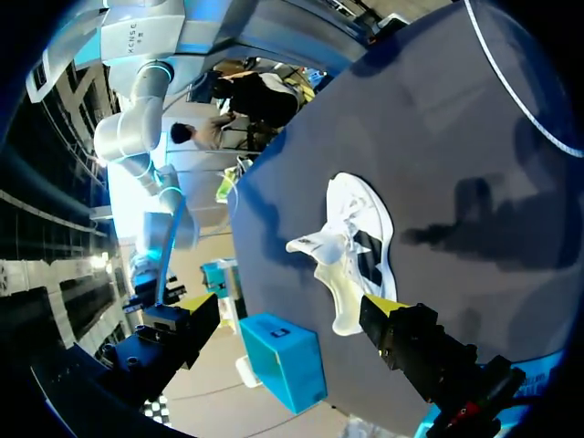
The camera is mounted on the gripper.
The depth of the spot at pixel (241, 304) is 1882 millimetres.
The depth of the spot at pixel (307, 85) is 1509 millimetres.
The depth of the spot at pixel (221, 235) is 2375 millimetres.
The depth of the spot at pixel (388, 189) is 308 millimetres.
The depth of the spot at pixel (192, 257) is 2151 millimetres.
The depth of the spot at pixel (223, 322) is 1753 millimetres.
